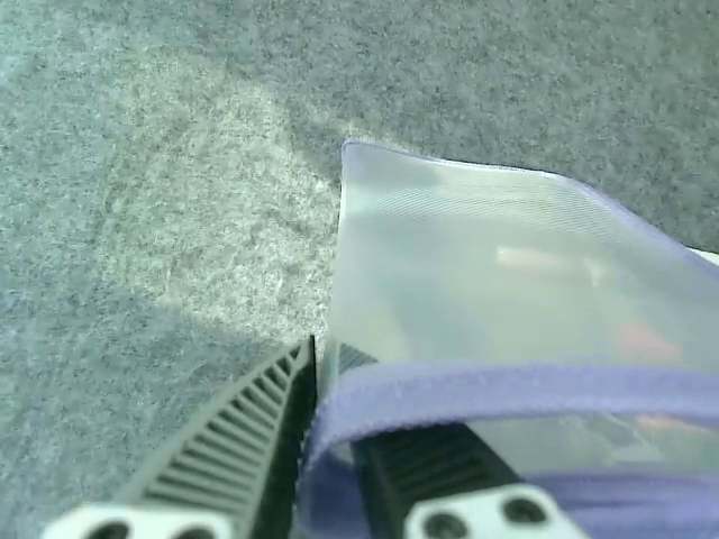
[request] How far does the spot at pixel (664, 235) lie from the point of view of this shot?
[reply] 31.6 centimetres
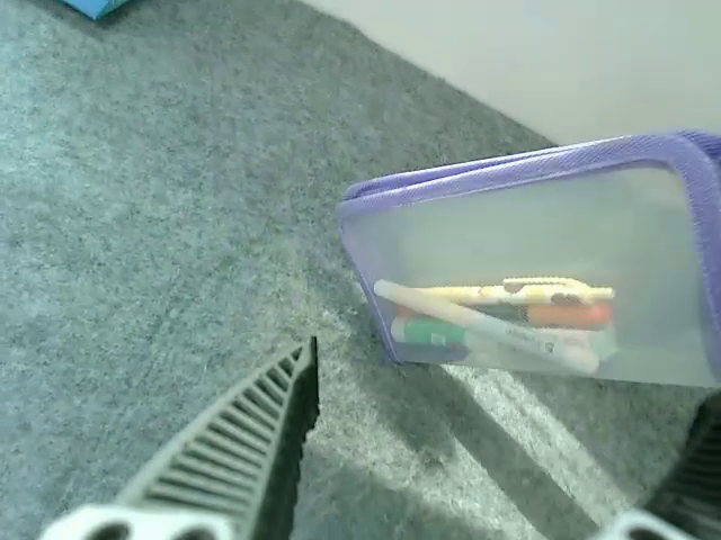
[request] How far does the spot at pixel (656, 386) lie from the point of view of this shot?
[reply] 43.3 centimetres
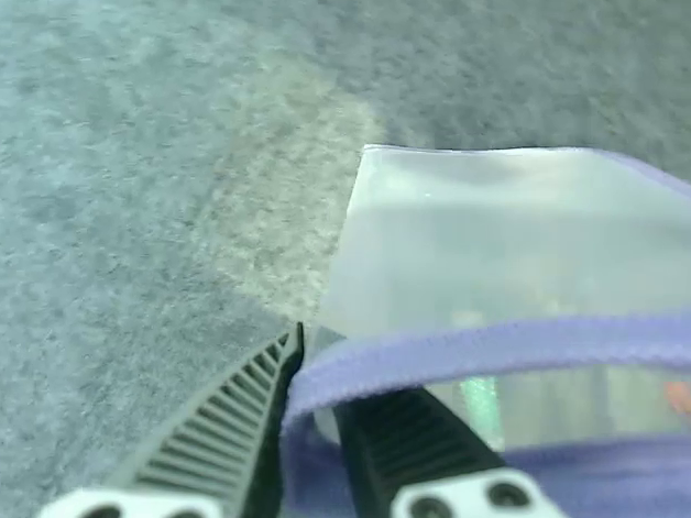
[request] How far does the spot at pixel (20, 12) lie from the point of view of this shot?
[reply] 24.5 centimetres
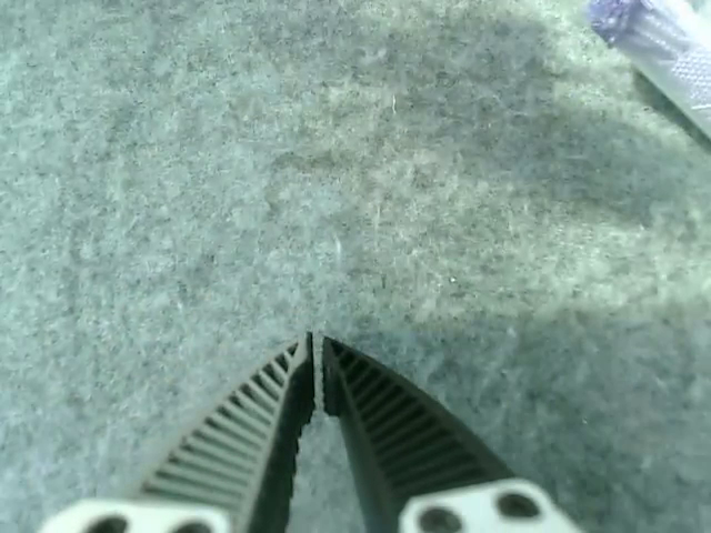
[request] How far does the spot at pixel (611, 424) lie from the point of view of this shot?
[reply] 14.0 centimetres
